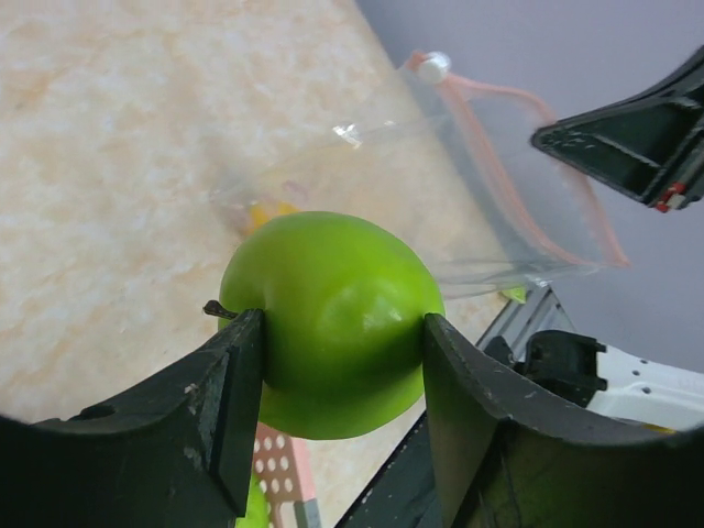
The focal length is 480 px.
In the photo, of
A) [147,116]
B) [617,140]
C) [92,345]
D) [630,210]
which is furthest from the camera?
[630,210]

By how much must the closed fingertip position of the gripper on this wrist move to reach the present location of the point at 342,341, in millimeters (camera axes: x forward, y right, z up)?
(-20, 1, -2)

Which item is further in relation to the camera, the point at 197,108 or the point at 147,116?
the point at 197,108

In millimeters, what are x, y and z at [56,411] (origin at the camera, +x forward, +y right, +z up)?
(316, -201, -101)

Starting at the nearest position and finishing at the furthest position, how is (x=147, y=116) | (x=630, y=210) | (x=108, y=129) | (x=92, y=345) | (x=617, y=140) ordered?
1. (x=617, y=140)
2. (x=92, y=345)
3. (x=108, y=129)
4. (x=147, y=116)
5. (x=630, y=210)

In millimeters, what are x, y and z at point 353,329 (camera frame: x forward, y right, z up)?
(130, 0, -18)

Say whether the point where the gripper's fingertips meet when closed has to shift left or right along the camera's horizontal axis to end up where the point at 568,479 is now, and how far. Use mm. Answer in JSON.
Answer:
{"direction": "right", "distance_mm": 27}

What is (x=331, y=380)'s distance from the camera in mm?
132

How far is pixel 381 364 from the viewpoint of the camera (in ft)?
0.440

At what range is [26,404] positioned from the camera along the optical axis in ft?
1.005

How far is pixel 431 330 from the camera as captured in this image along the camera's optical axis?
5.13 inches

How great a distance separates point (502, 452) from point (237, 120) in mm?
498

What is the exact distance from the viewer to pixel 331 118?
61.9 cm

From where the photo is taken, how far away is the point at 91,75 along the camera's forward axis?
1.372ft

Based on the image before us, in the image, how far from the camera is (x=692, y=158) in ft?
0.947

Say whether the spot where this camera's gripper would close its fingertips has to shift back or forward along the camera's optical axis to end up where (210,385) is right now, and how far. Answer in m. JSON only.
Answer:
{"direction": "back", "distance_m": 0.059}

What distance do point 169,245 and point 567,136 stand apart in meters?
0.324

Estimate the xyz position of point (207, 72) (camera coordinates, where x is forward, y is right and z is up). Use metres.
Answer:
(0.508, -0.156, 0.207)

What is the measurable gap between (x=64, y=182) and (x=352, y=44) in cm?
48.8

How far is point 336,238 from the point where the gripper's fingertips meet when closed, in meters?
0.028

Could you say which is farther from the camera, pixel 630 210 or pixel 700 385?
pixel 630 210

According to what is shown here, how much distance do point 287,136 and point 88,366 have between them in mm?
330

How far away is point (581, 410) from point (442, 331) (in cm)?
5.1

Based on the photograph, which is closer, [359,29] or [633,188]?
[633,188]

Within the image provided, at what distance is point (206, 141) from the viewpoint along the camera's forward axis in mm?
474

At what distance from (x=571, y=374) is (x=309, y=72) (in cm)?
47.9

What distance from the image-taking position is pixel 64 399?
321 millimetres
